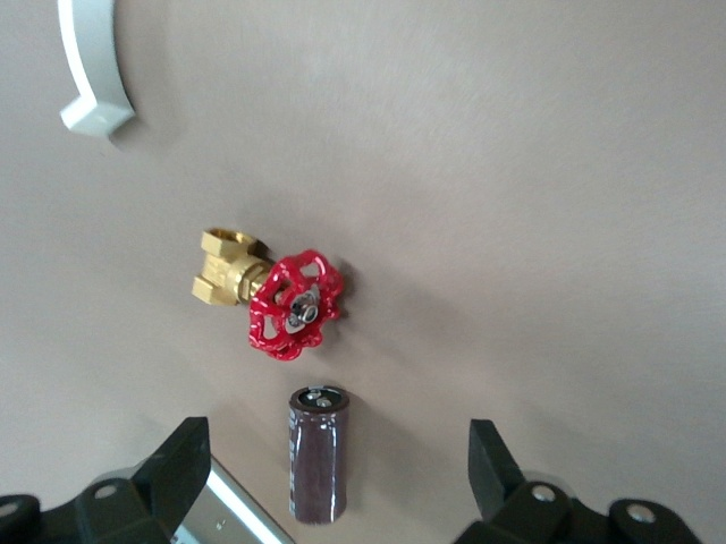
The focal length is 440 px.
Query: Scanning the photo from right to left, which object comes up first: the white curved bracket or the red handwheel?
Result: the red handwheel
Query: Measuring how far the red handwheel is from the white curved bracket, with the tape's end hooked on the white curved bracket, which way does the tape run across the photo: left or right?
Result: right
